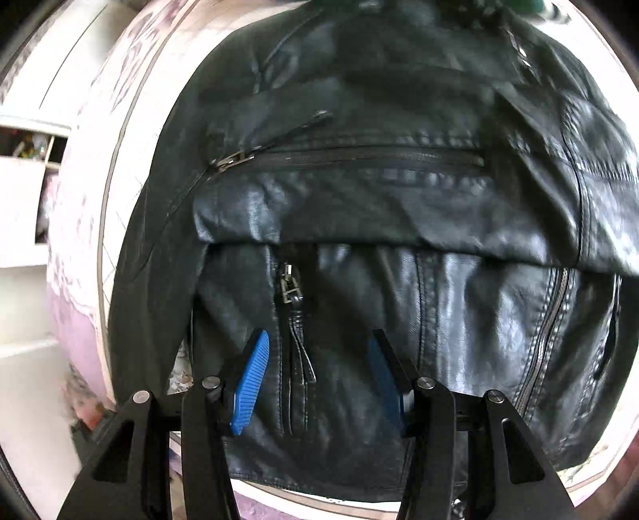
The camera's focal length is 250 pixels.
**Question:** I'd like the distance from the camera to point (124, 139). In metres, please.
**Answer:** 0.220

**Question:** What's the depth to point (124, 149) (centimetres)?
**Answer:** 21.7

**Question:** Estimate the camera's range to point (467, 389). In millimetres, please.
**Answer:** 107

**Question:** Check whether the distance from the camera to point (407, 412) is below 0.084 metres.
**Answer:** Yep

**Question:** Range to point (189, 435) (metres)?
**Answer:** 0.049

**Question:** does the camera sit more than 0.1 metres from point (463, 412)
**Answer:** Nope

